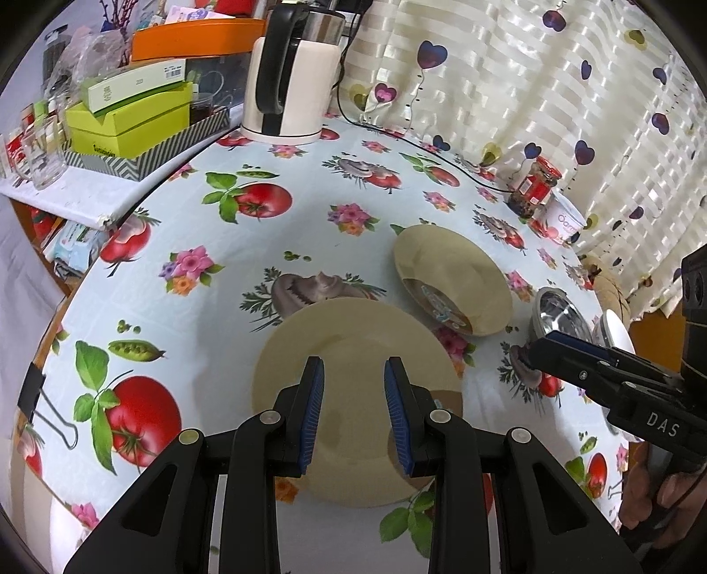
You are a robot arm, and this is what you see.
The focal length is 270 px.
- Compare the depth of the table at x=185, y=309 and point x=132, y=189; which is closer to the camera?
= table at x=185, y=309
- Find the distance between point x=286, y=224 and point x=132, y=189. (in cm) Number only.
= 22.5
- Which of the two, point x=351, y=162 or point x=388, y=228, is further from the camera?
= point x=351, y=162
